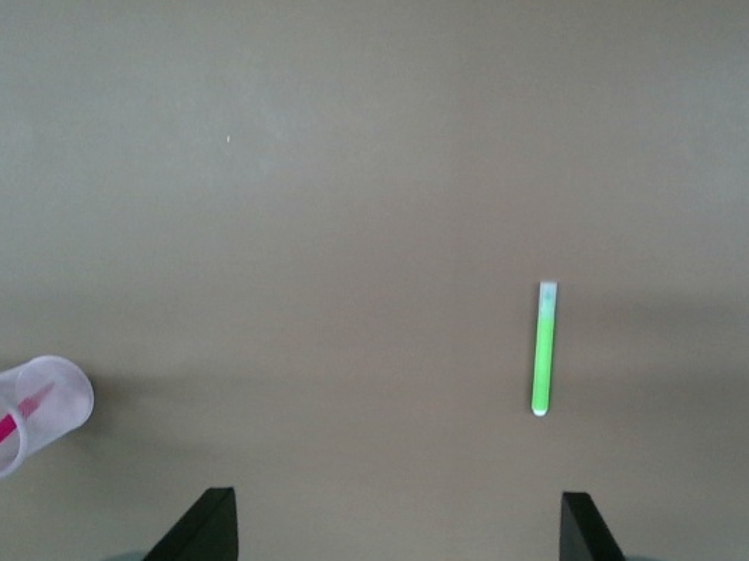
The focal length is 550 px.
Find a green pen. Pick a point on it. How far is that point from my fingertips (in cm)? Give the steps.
Where the fingertips would meet: at (405, 503), depth ≈ 16.4 cm
Green pen: at (546, 287), depth ≈ 52.7 cm
Forward = object depth - fingertip depth = 52.7 - 16.4 = 36.3 cm
Right of the fingertips ≈ 11.1 cm
Down from the fingertips ≈ -7.5 cm
Total distance = √(forward² + right² + down²) = √(36.3² + 11.1² + (-7.5)²) = 38.7 cm
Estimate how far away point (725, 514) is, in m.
0.57
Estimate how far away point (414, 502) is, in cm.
57.9
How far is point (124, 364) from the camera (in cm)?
56.4
